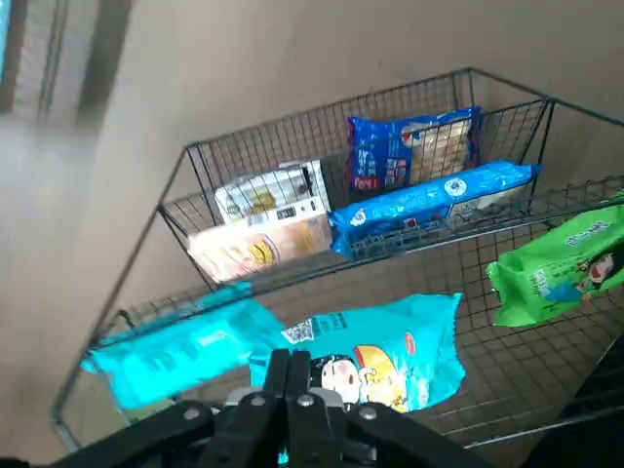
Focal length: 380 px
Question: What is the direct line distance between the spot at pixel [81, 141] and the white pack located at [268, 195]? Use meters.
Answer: roughly 0.294 m

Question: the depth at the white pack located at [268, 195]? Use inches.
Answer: roughly 21.0 in

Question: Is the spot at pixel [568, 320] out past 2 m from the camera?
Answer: no

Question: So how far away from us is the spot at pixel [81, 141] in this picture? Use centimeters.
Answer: roughly 55.6 cm

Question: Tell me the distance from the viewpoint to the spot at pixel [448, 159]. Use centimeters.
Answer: roughly 52.8 cm

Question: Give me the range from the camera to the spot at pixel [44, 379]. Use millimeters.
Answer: roughly 687 mm

